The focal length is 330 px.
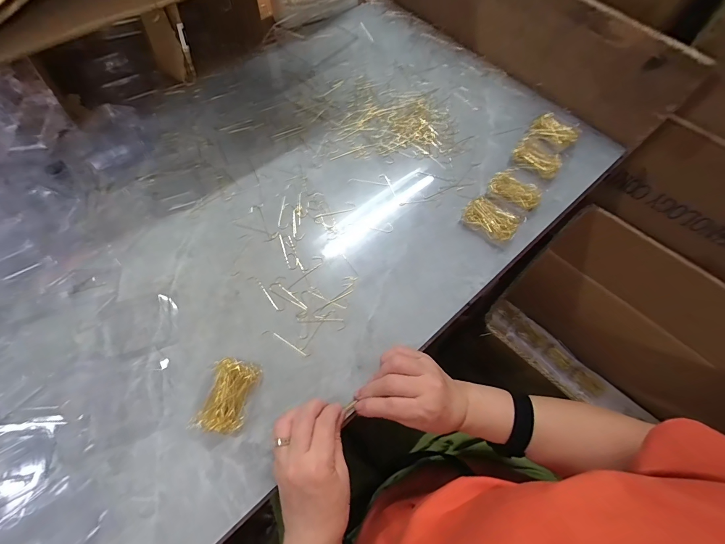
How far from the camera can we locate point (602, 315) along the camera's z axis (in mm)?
746

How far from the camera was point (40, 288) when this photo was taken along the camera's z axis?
1.301 feet

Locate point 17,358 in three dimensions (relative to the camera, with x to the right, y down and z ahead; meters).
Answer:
(-0.386, 0.097, 0.369)

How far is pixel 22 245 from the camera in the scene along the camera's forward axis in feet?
1.300

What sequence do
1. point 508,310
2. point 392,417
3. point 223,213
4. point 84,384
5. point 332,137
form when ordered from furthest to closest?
point 508,310, point 332,137, point 223,213, point 84,384, point 392,417

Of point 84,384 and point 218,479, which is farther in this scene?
point 84,384

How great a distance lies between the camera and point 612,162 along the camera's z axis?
0.549 meters

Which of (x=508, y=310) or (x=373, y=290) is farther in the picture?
(x=508, y=310)

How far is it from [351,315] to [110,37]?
723 mm

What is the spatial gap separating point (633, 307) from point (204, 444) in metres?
0.797

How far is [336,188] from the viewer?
49.6 cm

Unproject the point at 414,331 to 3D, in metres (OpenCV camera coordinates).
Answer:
(0.062, 0.071, 0.396)

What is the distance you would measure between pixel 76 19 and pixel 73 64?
0.976 ft

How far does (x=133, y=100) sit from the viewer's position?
1.725 ft

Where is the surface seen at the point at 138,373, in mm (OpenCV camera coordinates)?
(-251, 114, 368)

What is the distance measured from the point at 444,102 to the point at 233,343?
528mm

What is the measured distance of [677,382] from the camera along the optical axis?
0.705 metres

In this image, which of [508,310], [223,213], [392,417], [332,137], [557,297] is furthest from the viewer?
[508,310]

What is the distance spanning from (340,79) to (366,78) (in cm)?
4.8

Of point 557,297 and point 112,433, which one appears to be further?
point 557,297

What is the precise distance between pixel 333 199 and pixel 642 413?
3.048ft

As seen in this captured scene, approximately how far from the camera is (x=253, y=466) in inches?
13.20

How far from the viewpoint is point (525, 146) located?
53.8cm
